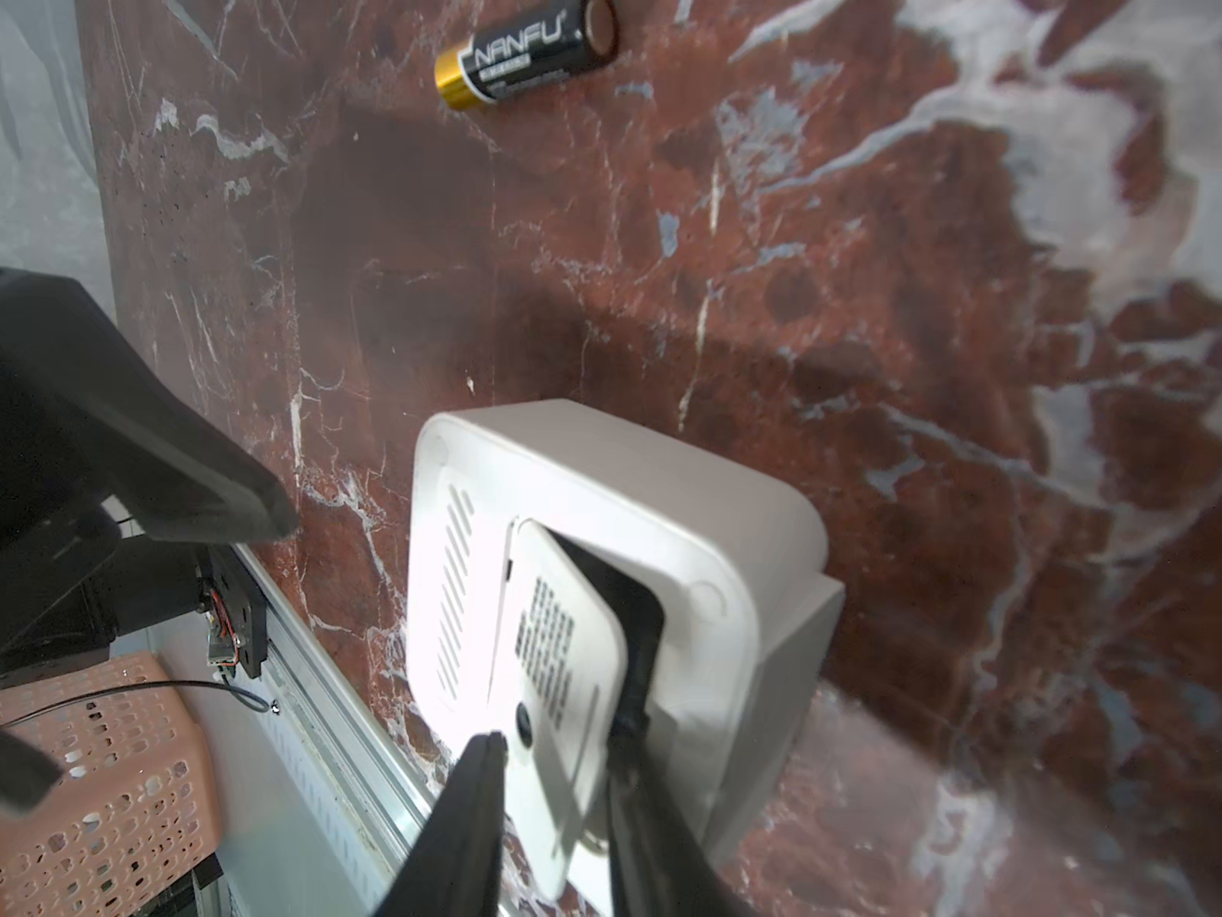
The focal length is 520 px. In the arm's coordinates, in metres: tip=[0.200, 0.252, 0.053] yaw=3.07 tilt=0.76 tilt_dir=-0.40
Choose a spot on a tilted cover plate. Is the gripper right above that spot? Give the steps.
Tilted cover plate: at (552, 660)
Going straight down, the gripper lands at: (556, 754)
Error right in the image ≈ -0.003 m
Error up in the image ≈ 0.016 m
Image right, in the arm's axes = (cos(yaw), sin(yaw)) = (cos(3.07), sin(3.07)) = (-0.997, 0.072)
Image up, in the arm's axes = (-sin(yaw), cos(yaw)) = (-0.072, -0.997)
Move = error right × image right + error up × image up = -0.003 × (-0.997, 0.072) + 0.016 × (-0.072, -0.997) = (0.002, -0.016) m
Goal = tip + move = (0.200, 0.252) + (0.002, -0.016) = (0.202, 0.236) m
Length of the move = √(0.002² + (-0.016)²) = 0.016 m
Lined up (within 0.02 m)? 0.016 < 0.02, so yes
